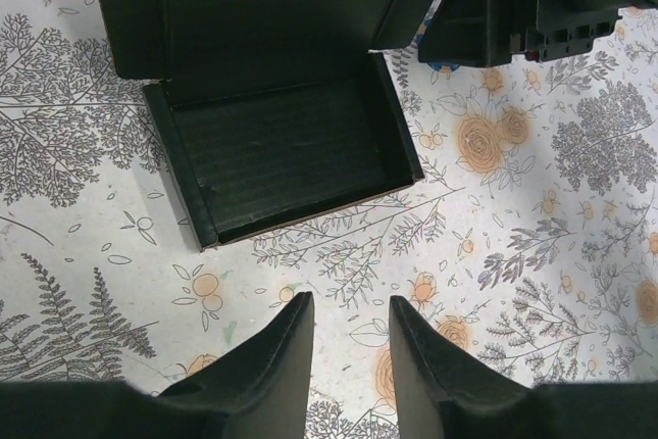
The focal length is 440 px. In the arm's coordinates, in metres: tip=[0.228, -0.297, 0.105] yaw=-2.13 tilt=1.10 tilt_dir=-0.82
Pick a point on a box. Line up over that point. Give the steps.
Box: at (272, 97)
Spot straight below the gripper: (273, 311)
Error right in the picture ≈ -0.007 m
Error up in the picture ≈ 0.120 m
Picture right, in the arm's axes = (cos(yaw), sin(yaw)) = (cos(-2.13), sin(-2.13)) = (-0.531, -0.848)
Picture up, in the arm's axes = (-sin(yaw), cos(yaw)) = (0.848, -0.531)
Move = error right * picture right + error up * picture up = -0.007 * (-0.531, -0.848) + 0.120 * (0.848, -0.531) = (0.105, -0.058) m
Goal = tip + move = (0.228, -0.297) + (0.105, -0.058) = (0.333, -0.355) m
Distance to move = sqrt(0.105^2 + (-0.058)^2) = 0.120 m
Lined up before moving (within 0.02 m)? 0.120 >= 0.02, so no
